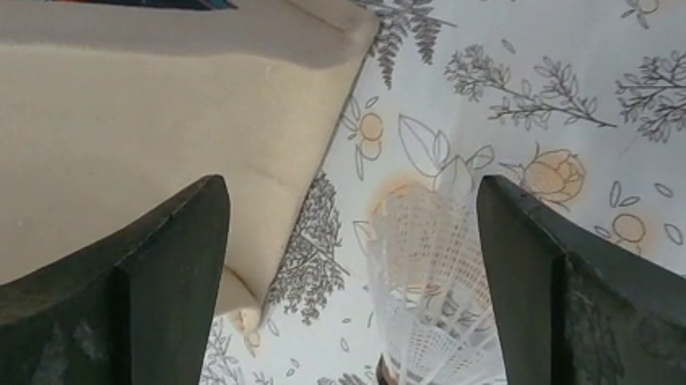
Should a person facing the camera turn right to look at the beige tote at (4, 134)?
yes
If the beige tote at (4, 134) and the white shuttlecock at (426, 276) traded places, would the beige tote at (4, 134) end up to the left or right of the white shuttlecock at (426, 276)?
right
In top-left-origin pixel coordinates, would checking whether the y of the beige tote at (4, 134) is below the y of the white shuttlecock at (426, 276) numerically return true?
yes
